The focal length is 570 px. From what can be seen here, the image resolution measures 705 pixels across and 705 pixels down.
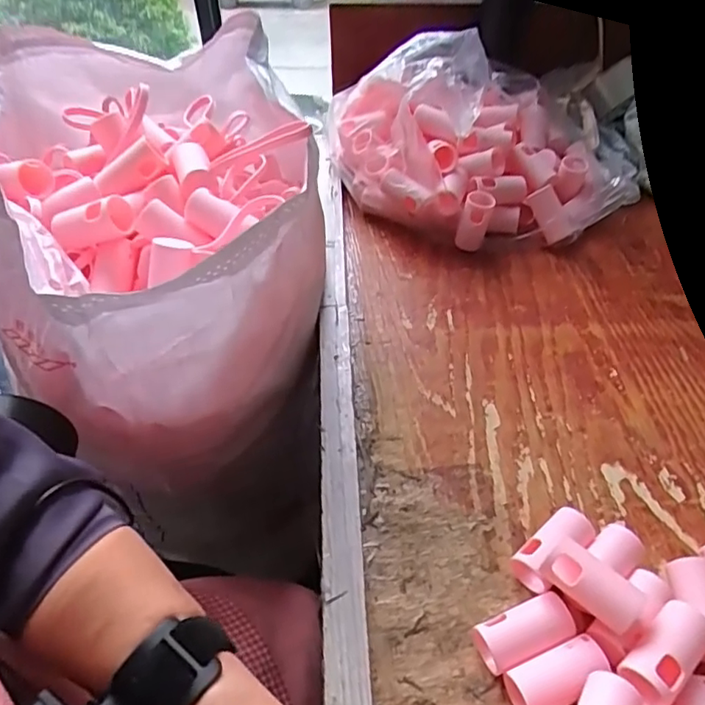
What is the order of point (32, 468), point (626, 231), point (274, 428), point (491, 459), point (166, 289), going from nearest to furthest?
1. point (32, 468)
2. point (166, 289)
3. point (491, 459)
4. point (274, 428)
5. point (626, 231)

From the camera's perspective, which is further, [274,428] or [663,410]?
[274,428]

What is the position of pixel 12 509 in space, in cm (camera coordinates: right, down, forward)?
(-15.9, 7.4, 26.9)

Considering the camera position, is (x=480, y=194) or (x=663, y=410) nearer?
(x=663, y=410)

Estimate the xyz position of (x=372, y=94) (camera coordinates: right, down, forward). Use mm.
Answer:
(24, -305, 680)

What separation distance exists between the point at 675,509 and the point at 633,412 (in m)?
0.094

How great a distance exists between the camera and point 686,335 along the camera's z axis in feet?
1.924

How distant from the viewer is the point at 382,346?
0.581 metres

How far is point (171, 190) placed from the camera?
50.7 cm

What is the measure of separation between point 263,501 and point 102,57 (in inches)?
21.37

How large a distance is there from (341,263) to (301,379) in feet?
0.462

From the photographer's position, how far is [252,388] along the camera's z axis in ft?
1.590

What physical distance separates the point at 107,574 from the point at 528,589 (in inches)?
11.54

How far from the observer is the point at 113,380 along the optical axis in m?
0.411

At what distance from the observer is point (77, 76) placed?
2.076 feet

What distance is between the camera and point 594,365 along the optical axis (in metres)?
0.562

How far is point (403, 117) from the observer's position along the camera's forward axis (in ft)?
2.154

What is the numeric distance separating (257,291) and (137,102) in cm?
25.7

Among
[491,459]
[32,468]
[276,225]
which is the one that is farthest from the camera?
[491,459]

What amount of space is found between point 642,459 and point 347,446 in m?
0.254

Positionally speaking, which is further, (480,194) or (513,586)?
(480,194)

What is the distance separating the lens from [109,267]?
0.520 meters

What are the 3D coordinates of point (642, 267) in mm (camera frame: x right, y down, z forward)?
(332, -97, 658)
